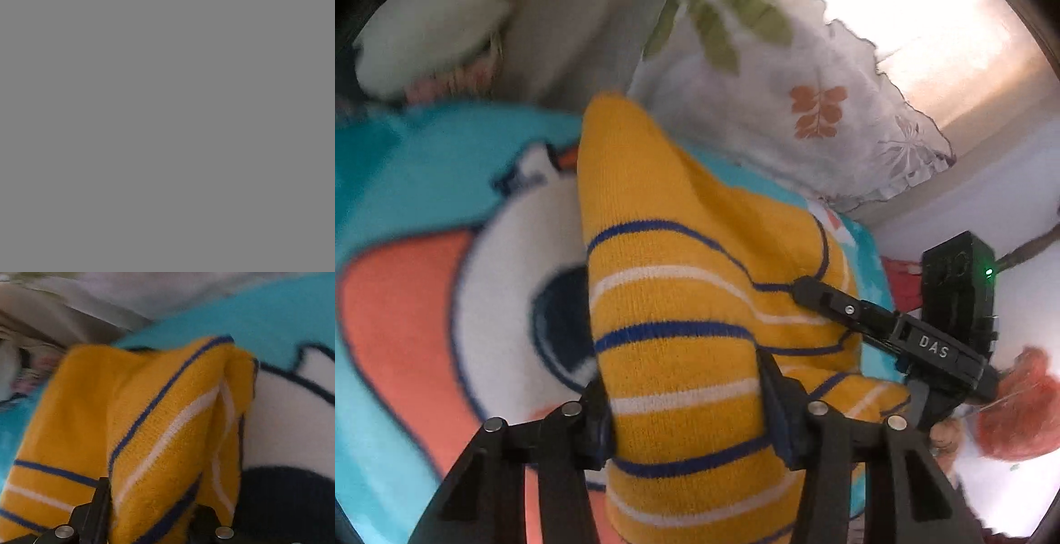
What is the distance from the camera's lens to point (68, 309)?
0.917 feet

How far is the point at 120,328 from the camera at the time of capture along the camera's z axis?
28.6cm

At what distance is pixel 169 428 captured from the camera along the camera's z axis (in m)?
0.096

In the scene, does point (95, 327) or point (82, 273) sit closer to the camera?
point (82, 273)

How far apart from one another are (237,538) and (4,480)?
1.241 feet

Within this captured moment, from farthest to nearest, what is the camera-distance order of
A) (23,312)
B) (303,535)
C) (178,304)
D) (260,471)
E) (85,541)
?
(23,312) → (178,304) → (260,471) → (303,535) → (85,541)

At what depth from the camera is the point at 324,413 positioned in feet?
0.399

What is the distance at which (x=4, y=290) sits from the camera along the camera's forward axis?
229mm

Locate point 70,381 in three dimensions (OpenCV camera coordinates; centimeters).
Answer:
(-8.5, -2.4, 20.6)

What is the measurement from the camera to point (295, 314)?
0.152 meters

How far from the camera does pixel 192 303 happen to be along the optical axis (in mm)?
204

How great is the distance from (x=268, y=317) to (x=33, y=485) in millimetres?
215

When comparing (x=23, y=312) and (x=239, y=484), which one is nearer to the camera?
(x=239, y=484)

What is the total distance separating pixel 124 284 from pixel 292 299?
0.133 meters

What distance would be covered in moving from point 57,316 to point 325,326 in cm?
30.1

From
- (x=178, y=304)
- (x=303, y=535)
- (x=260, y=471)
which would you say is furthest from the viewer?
(x=178, y=304)

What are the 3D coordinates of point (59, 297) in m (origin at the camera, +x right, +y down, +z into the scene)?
(-0.104, -0.112, 0.213)

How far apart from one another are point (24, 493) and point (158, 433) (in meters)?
0.132

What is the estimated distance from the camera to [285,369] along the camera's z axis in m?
0.146

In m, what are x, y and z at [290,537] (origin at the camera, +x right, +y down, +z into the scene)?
(0.066, 0.066, 0.106)

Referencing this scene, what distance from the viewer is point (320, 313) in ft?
0.458

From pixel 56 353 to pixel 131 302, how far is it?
0.206m

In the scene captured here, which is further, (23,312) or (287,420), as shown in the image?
(23,312)
